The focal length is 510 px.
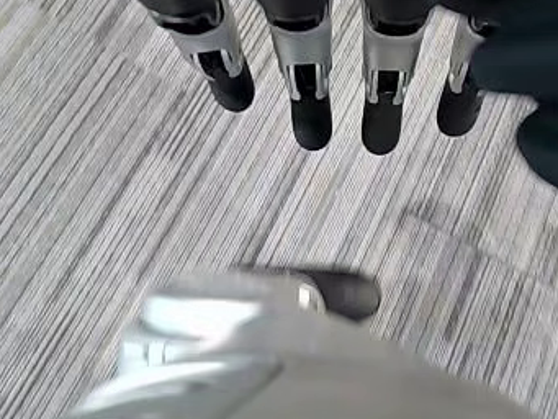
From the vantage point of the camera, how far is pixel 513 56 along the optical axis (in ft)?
0.19

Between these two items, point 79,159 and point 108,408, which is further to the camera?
point 79,159

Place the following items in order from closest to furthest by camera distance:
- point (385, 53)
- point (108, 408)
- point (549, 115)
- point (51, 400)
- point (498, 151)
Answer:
1. point (549, 115)
2. point (385, 53)
3. point (108, 408)
4. point (51, 400)
5. point (498, 151)

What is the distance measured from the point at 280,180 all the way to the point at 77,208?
0.20 meters

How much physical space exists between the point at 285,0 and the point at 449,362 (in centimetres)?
52.0

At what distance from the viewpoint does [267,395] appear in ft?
0.44

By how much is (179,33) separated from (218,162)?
0.44m

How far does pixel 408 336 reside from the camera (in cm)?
54.3

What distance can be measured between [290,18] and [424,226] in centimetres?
48.8

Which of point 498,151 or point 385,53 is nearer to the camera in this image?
point 385,53

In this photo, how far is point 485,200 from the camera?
58.8cm

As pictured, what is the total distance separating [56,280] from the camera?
20.77 inches

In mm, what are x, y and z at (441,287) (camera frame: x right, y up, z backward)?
(185, -89, -558)

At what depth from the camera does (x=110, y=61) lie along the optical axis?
581 millimetres

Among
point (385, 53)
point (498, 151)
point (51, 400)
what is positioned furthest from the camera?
point (498, 151)

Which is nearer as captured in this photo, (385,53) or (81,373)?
(385,53)

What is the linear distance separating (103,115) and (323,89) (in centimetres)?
45.6

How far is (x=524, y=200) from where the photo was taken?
0.59 meters

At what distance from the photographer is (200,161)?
22.34 inches

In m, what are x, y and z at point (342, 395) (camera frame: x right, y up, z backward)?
(0.017, -0.049, -0.130)

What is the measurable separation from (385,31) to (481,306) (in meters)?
0.51

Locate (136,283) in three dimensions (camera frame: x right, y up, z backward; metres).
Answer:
(-0.138, -0.075, -0.534)

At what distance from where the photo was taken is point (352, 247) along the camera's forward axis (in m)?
0.56
